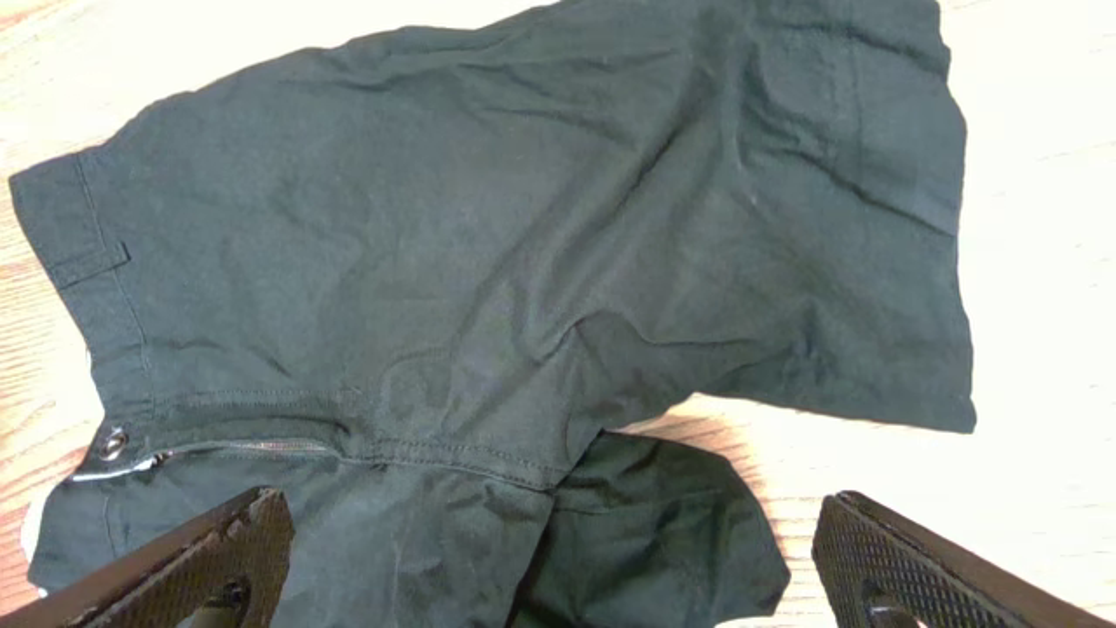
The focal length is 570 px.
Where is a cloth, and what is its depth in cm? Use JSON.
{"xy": [522, 227], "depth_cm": 29.9}
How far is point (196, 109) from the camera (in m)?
0.334
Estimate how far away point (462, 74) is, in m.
0.313
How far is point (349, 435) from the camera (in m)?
0.303
